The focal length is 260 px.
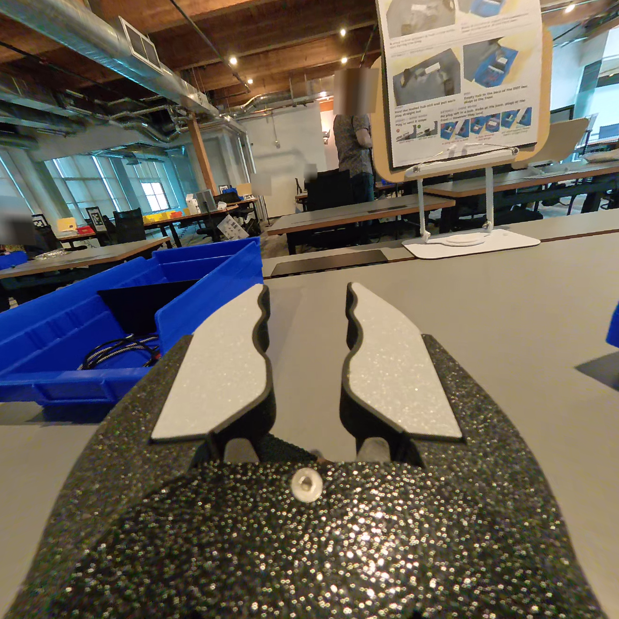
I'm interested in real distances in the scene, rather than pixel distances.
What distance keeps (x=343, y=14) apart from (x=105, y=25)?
345.1 centimetres

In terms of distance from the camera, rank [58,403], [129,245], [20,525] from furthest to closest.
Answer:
[129,245] > [58,403] > [20,525]

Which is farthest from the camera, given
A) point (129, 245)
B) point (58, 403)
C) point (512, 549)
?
point (129, 245)

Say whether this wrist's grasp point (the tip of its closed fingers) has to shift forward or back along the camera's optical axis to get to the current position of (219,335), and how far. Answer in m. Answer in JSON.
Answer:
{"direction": "back", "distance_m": 0.051}

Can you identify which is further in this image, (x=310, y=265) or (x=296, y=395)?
(x=310, y=265)

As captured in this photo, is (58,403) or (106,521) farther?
(58,403)

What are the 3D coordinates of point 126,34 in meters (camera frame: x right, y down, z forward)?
(-2.085, -3.133, 2.954)

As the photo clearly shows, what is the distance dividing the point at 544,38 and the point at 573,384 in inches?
26.11

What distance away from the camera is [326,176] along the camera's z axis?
2684 millimetres

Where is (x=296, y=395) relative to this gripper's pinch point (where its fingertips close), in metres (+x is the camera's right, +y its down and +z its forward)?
(-0.012, 0.089, 0.098)

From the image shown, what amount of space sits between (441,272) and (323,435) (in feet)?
1.19

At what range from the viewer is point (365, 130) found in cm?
246.6

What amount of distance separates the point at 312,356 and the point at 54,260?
293.4cm

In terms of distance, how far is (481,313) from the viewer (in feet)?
1.03

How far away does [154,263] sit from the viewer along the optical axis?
473 mm

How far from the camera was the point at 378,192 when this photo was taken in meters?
3.87

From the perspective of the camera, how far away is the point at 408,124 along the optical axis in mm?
525

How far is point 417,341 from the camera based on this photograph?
0.302 ft

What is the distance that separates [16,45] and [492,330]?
6.07 meters

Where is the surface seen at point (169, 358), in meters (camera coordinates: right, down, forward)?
(-0.045, 0.016, 0.083)

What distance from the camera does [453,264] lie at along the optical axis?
46.7 cm

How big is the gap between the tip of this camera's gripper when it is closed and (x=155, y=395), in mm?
90

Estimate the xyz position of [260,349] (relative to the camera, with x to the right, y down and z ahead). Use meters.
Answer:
(-0.017, 0.014, 0.090)

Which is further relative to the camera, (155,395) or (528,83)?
(528,83)

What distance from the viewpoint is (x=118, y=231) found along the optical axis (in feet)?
8.80

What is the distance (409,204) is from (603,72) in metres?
6.97

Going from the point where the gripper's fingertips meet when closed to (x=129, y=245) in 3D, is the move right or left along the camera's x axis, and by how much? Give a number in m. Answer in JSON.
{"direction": "left", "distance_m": 1.609}
